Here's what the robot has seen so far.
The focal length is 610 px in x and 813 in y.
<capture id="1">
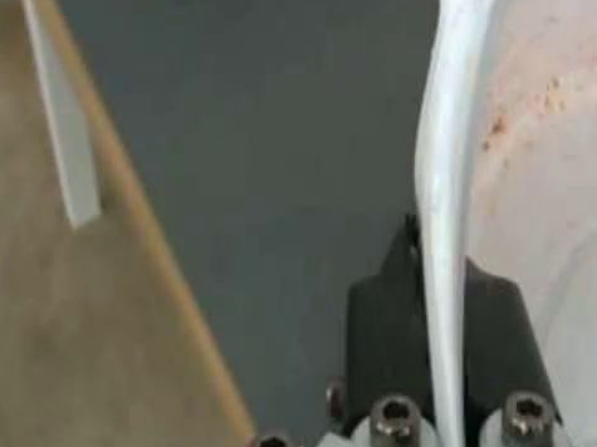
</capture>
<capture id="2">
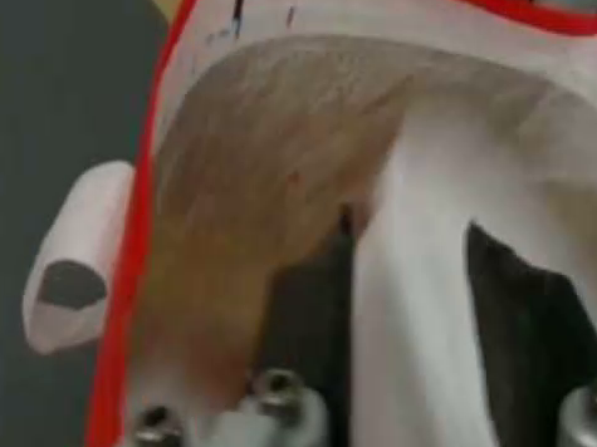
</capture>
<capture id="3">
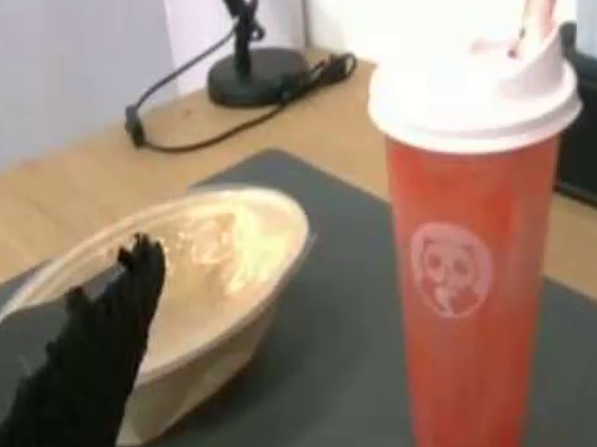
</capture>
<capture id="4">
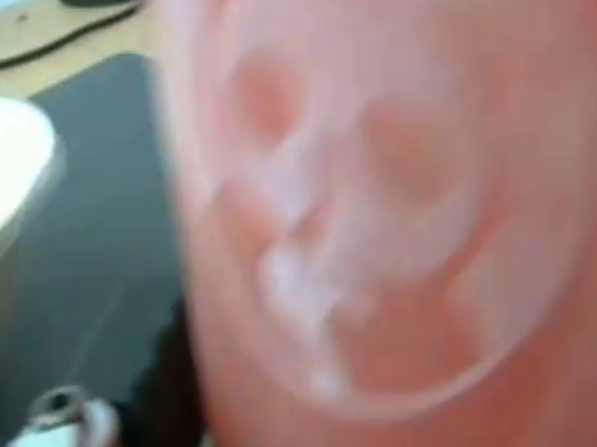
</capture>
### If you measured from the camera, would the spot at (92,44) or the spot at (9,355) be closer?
The spot at (9,355)

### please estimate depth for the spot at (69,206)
35.1 centimeters

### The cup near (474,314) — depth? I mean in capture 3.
26.4 centimeters

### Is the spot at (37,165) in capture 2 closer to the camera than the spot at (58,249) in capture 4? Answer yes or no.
No

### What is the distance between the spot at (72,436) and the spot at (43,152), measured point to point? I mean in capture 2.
15.1 centimeters

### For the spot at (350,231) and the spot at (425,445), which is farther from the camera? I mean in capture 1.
The spot at (350,231)

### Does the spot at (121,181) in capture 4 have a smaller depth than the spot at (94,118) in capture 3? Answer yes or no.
Yes

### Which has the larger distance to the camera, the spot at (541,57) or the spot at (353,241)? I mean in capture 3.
The spot at (353,241)

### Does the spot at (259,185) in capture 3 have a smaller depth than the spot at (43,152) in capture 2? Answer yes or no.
No

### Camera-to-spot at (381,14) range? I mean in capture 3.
89.6 centimeters

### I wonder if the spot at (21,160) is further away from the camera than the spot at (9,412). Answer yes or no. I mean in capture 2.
Yes

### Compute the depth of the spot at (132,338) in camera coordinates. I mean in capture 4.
10.4 centimeters

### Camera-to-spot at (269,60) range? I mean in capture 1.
33.9 centimeters

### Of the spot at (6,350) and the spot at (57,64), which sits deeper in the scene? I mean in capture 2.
The spot at (57,64)

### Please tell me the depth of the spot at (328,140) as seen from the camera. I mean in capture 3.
73.4 centimeters

